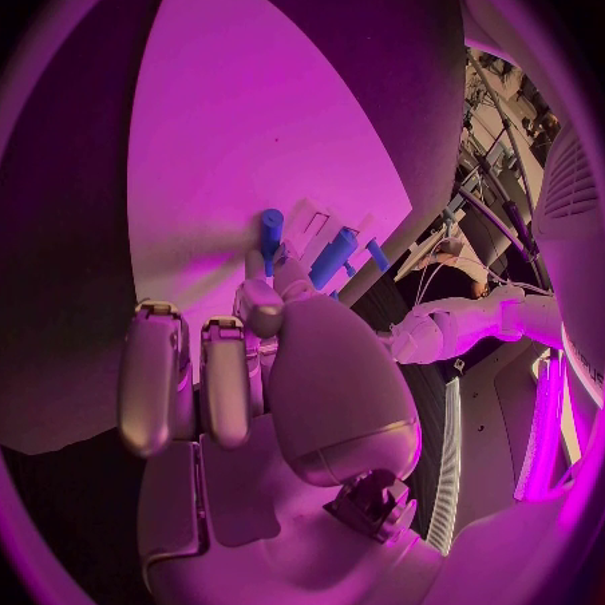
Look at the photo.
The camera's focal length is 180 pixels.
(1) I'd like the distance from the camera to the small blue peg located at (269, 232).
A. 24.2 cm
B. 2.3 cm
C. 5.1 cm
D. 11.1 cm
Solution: D
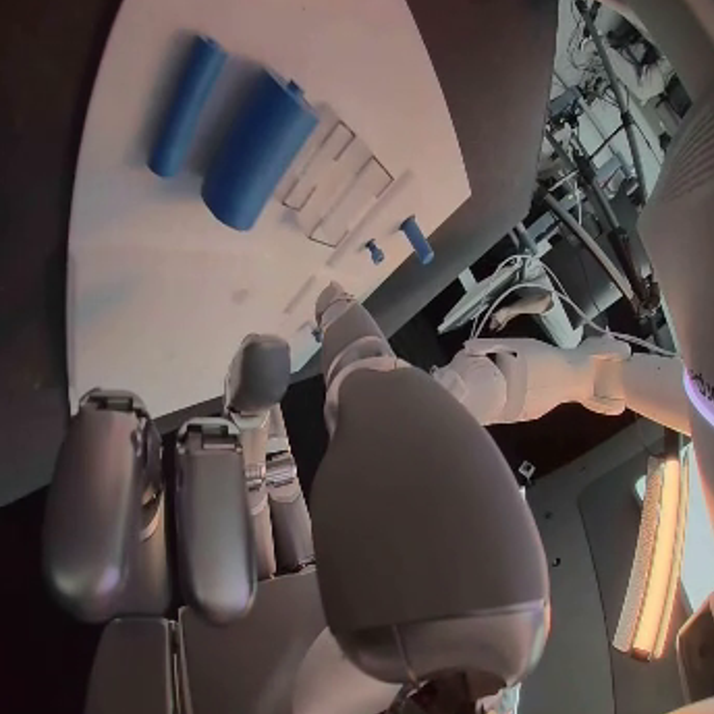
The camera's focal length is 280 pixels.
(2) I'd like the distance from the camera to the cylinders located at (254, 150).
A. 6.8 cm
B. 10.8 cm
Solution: B
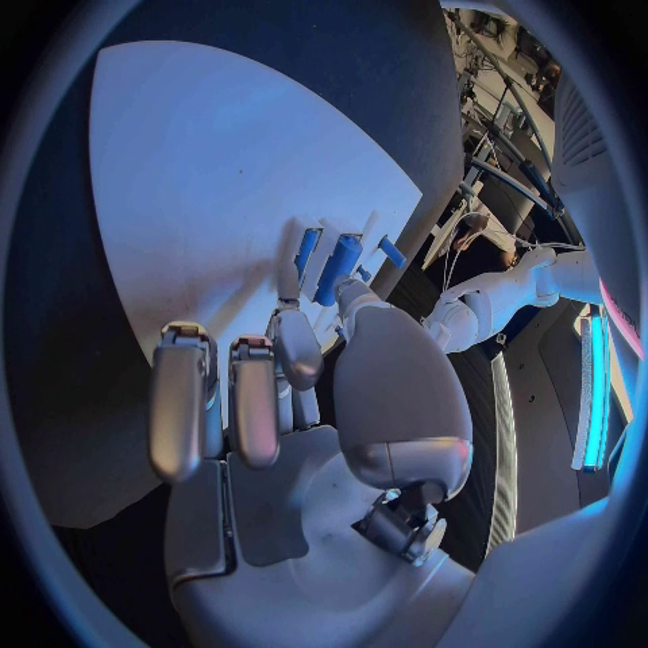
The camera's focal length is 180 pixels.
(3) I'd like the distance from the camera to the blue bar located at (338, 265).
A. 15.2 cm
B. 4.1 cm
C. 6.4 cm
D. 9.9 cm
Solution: A
